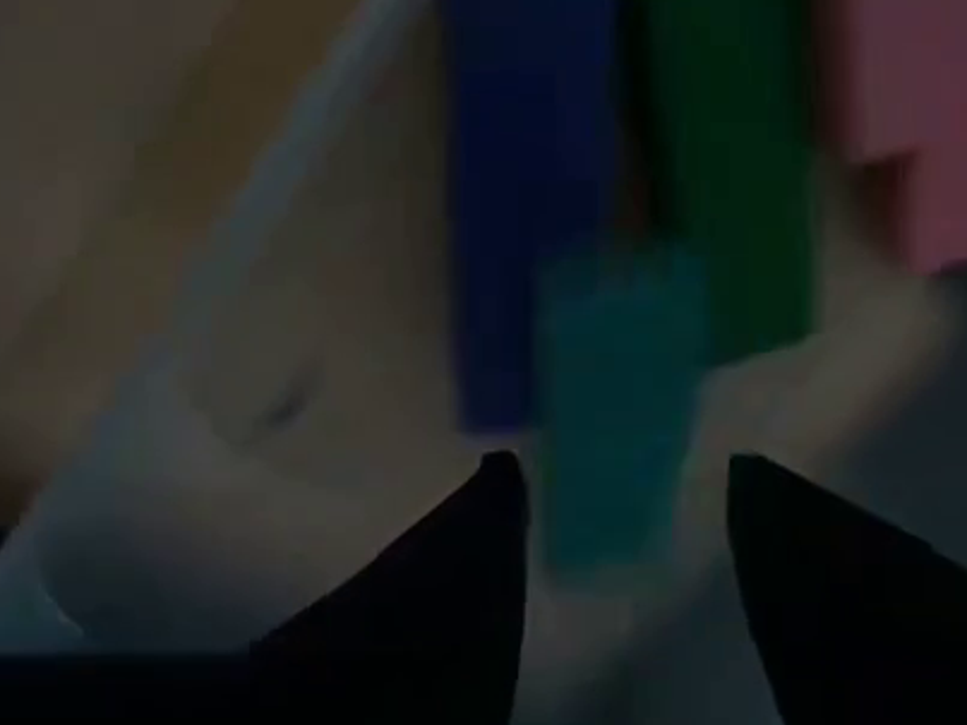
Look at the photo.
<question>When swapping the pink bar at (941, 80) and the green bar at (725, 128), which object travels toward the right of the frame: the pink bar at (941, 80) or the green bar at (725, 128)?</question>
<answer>the green bar</answer>
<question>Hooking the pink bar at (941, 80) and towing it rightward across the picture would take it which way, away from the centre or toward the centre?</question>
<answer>away from the centre</answer>
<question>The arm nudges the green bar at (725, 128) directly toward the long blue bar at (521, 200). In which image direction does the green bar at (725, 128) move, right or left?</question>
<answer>left</answer>
